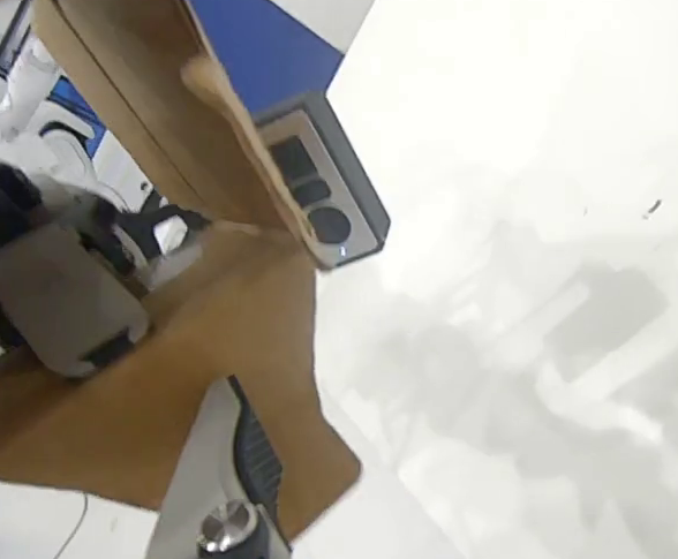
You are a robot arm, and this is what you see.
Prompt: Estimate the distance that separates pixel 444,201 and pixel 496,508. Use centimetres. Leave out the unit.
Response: 22.2

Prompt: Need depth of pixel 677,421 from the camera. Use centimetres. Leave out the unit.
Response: 20.2

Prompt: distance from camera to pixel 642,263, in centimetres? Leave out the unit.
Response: 24.7

